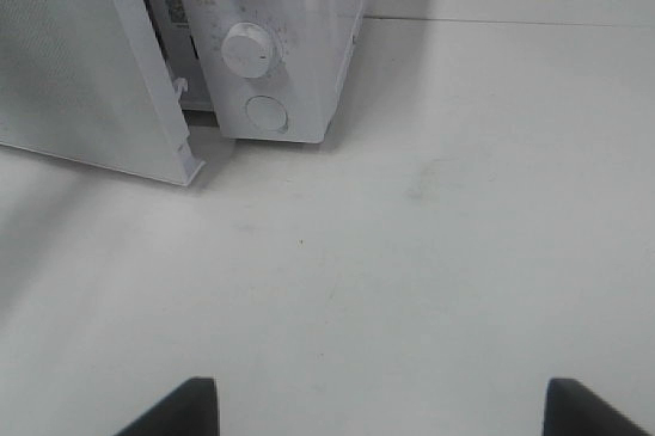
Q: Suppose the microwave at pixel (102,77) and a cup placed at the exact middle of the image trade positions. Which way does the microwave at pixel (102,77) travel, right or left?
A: right
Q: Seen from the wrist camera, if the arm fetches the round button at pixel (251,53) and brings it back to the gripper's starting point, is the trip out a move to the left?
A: yes
